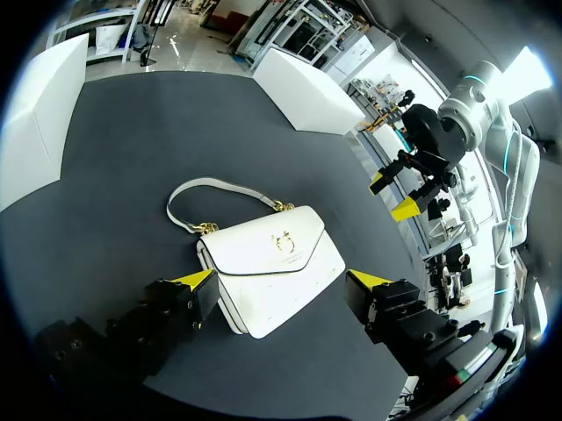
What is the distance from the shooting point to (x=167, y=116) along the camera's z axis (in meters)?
0.295

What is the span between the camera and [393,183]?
105.6 cm

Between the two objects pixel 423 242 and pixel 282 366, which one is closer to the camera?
pixel 282 366

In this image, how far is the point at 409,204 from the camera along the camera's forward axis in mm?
213

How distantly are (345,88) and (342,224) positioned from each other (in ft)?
16.697

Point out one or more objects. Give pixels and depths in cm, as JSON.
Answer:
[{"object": "bag", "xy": [271, 265], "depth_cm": 22.2}]

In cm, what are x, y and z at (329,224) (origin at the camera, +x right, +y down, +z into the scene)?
(11.5, 3.6, 42.4)

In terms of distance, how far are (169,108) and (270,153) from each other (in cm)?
26.0

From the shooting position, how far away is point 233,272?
0.190m

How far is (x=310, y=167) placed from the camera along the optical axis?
1.596 feet

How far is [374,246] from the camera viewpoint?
20.13 inches

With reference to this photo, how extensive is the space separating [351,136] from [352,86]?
15.588 ft

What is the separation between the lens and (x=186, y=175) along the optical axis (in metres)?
0.271

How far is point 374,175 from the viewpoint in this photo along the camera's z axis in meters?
0.802

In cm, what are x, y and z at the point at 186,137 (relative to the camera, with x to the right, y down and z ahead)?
(-17.9, -13.6, 30.3)

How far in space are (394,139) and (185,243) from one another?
1.598 meters

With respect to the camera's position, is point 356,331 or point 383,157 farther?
point 383,157

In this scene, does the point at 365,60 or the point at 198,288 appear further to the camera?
the point at 365,60
